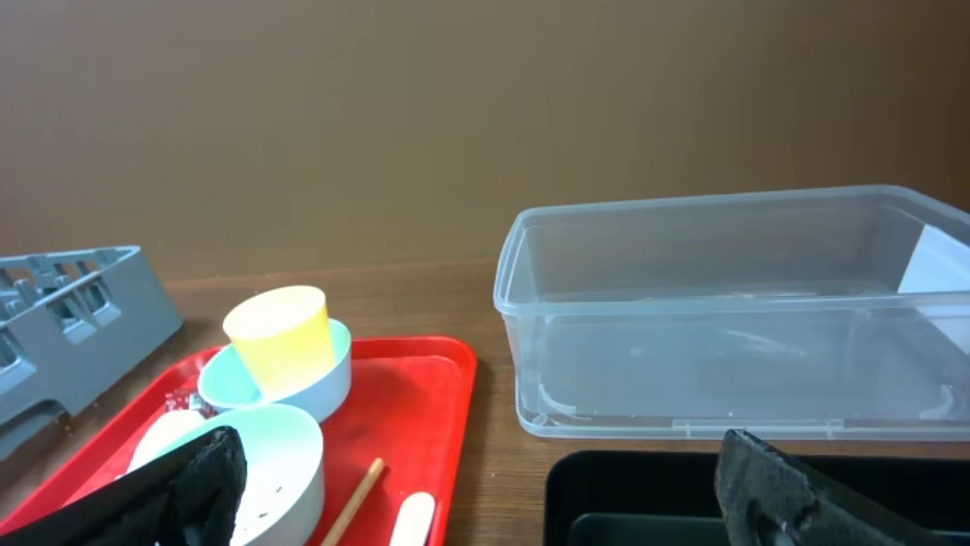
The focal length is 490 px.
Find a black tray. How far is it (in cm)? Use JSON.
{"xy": [628, 498], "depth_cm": 27.2}
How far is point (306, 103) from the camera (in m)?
0.575
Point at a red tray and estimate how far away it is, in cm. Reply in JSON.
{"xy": [399, 422], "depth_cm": 37.3}
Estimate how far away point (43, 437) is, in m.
0.422
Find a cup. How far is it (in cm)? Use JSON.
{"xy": [278, 325], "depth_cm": 35.3}
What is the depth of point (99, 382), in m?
0.471
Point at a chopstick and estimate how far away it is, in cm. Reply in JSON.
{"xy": [349, 513], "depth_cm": 29.6}
